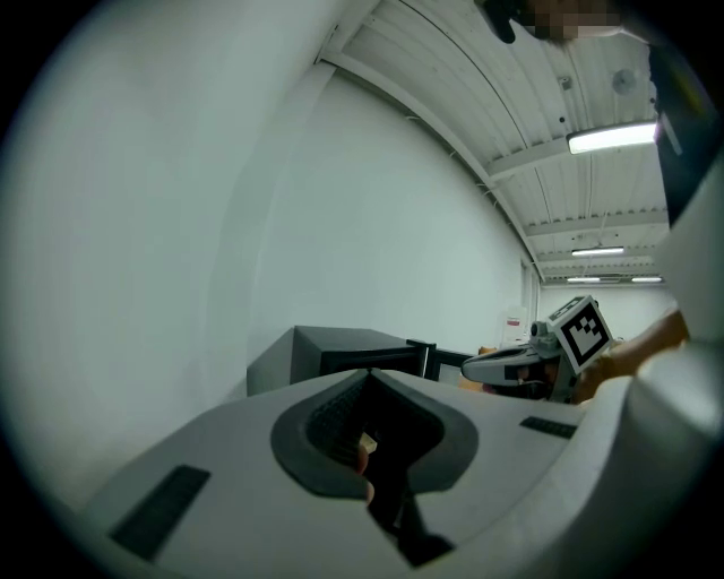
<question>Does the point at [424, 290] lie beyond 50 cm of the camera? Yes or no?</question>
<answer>Yes.</answer>
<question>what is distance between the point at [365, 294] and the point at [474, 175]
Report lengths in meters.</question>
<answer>2.038 m.</answer>
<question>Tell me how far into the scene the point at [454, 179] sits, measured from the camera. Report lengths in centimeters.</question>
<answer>137.7 cm.</answer>
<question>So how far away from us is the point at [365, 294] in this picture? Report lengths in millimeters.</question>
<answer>844 mm.</answer>
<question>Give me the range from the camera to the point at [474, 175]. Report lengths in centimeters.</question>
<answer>162.6 cm.</answer>
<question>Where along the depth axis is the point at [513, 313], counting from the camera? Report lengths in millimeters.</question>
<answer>1901 mm.</answer>
